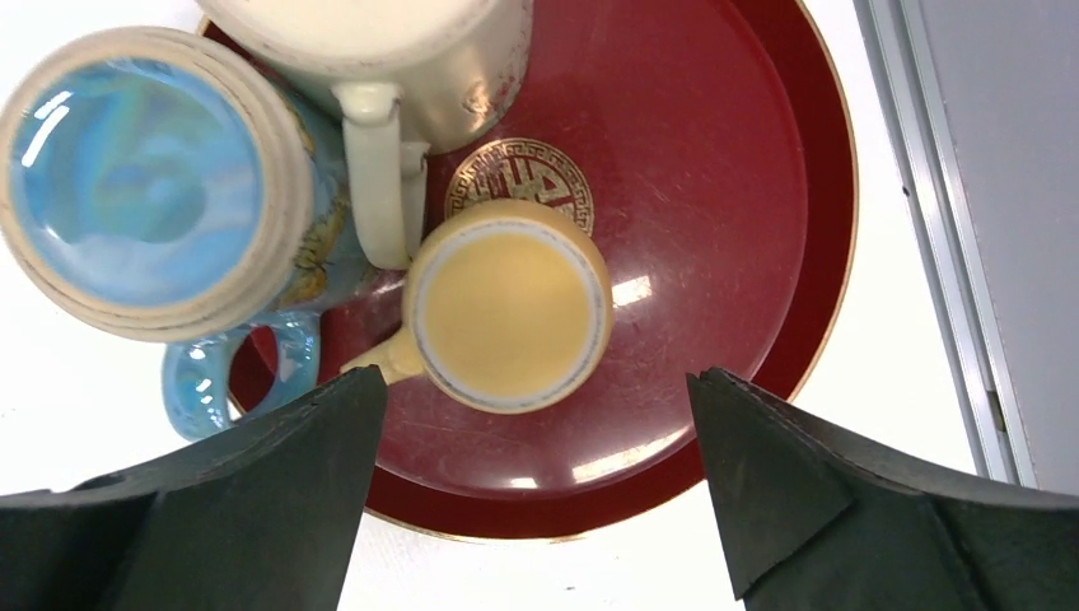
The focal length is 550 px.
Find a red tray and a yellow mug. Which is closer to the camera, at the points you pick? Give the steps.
Red tray: pixel (672, 133), depth ≈ 26.1 cm
Yellow mug: pixel (507, 317), depth ≈ 16.1 cm
Comparison: 16.1 < 26.1
Closer to the camera: yellow mug
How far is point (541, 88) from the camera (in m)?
0.26
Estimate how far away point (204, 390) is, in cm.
16.8
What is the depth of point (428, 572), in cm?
27.6
